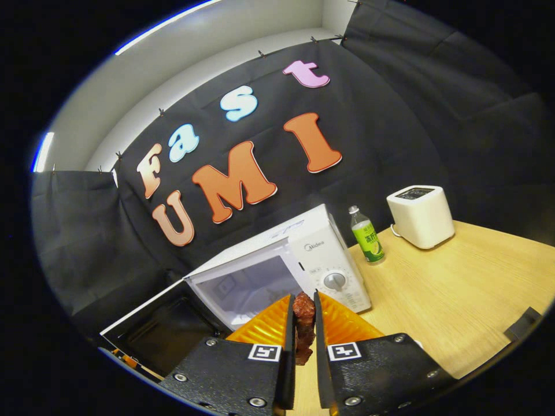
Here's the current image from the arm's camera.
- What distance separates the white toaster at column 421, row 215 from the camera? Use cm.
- 35.0cm
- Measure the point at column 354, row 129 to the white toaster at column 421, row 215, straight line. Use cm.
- 52.1cm
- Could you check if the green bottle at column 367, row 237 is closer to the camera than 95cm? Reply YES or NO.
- YES
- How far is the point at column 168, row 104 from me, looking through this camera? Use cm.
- 82.6cm
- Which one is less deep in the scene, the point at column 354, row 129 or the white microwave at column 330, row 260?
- The white microwave at column 330, row 260
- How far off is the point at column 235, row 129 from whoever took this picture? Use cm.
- 77.9cm
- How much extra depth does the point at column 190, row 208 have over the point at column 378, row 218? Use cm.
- 16.5cm
